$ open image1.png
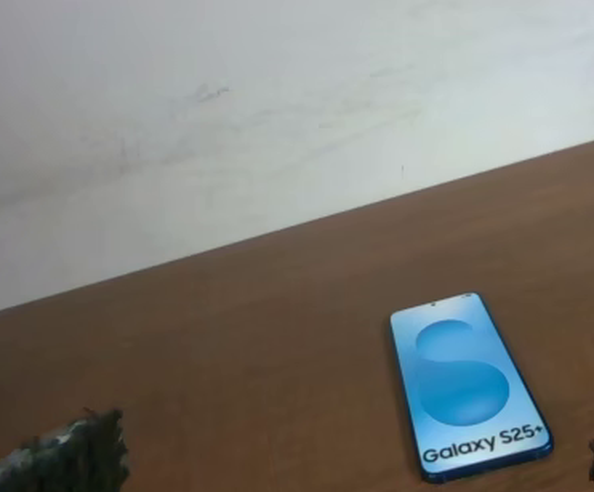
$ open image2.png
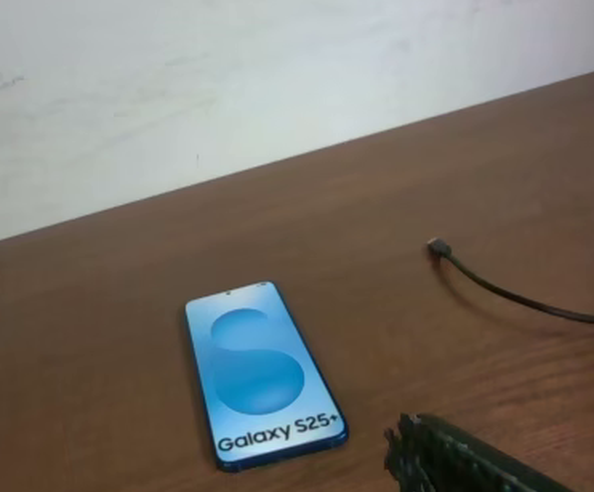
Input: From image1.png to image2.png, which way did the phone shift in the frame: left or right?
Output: left
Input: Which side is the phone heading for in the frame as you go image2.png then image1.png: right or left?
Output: right
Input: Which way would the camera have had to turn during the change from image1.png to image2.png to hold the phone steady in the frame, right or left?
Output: left
